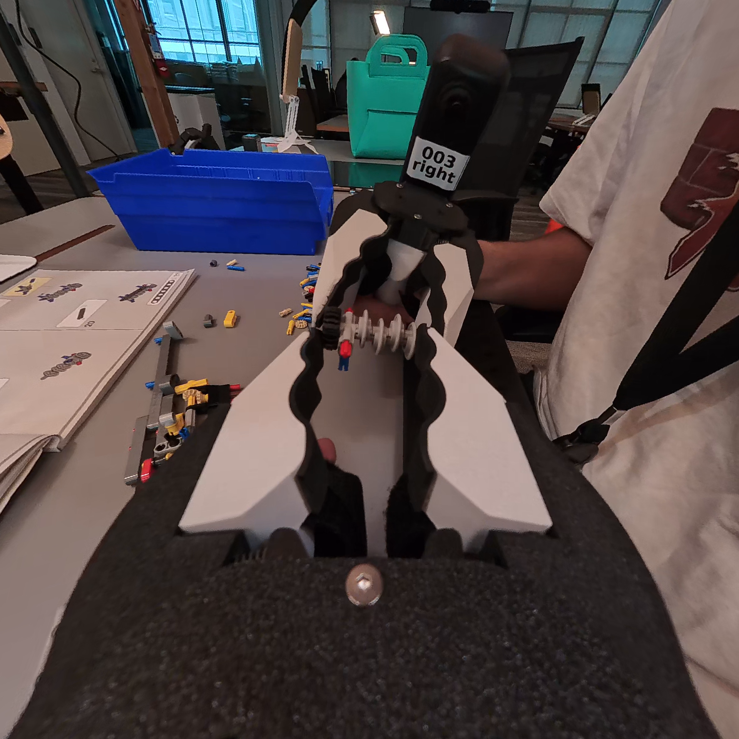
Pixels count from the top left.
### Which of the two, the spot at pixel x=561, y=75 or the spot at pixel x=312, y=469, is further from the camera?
The spot at pixel x=561, y=75

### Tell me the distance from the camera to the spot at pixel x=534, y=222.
302.5 centimeters

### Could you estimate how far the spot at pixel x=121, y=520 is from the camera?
6.3 centimeters

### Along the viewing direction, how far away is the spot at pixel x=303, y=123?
304.6 centimeters

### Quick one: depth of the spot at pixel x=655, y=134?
21.5 centimeters

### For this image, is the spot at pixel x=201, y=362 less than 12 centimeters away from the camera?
No

